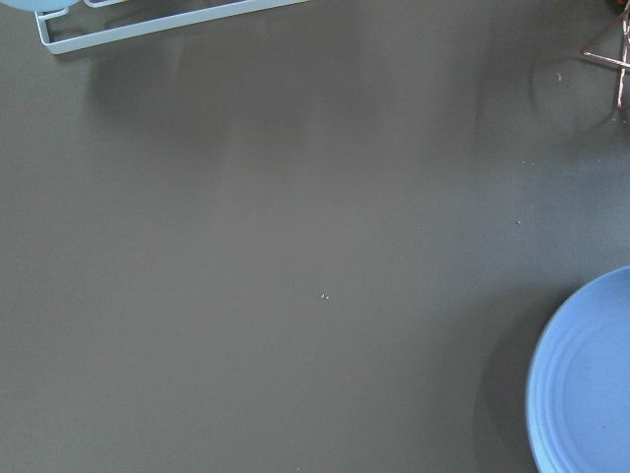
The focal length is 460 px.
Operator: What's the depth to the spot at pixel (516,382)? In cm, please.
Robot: 36.7 cm
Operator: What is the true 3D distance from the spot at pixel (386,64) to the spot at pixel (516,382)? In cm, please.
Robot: 28.4 cm
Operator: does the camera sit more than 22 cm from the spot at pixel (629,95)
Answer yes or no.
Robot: yes
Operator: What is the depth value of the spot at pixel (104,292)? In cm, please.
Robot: 35.2 cm
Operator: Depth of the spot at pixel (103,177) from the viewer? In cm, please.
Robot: 36.2 cm
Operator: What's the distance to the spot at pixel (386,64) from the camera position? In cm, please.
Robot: 39.2 cm
